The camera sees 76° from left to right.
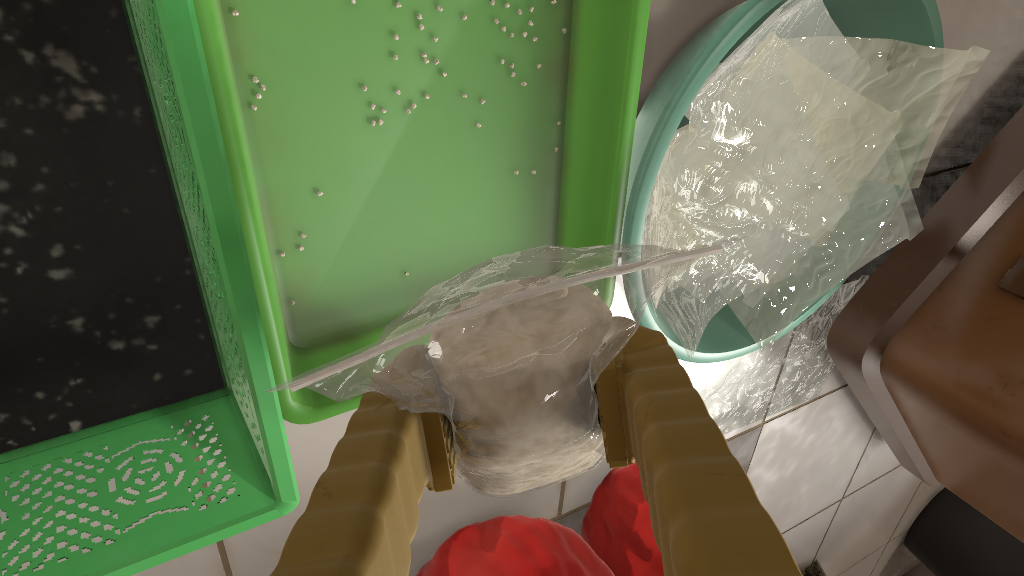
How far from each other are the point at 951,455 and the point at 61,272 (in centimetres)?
85.9

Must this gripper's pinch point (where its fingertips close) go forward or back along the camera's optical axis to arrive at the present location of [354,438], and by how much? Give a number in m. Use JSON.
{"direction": "back", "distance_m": 0.058}

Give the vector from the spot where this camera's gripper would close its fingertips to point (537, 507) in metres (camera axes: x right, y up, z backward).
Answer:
(0.021, -0.178, -0.409)

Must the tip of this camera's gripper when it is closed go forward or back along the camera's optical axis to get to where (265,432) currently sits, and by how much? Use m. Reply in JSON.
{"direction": "forward", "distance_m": 0.077}

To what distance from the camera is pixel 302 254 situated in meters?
0.380

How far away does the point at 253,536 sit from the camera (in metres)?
0.471

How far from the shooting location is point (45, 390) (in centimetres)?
34.2

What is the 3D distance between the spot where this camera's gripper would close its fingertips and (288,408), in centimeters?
19.3

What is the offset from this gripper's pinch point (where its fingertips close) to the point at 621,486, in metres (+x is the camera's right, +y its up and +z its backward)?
(0.103, -0.158, -0.410)

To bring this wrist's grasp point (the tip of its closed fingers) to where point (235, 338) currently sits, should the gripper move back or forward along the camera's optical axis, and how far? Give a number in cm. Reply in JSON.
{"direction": "forward", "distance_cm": 6.4}

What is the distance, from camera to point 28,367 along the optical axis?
13.07 inches

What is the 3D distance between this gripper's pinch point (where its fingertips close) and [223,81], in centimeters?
17.9

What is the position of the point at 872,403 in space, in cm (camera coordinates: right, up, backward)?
(41.4, -13.3, -75.3)

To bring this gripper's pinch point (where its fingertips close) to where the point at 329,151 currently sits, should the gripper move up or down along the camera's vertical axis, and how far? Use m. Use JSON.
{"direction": "up", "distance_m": 0.111}

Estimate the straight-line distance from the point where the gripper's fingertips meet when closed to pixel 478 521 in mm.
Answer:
413

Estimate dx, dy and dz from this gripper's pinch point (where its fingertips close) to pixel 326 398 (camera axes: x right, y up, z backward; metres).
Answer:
(-0.113, -0.029, -0.156)

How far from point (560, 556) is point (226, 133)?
0.426 m

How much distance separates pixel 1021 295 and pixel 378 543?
66.4 centimetres

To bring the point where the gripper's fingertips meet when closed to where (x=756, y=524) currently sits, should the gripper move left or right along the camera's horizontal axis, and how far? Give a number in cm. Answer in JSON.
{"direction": "right", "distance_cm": 3.6}

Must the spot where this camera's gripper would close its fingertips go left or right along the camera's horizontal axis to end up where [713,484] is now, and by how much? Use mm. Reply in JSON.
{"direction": "right", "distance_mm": 34}
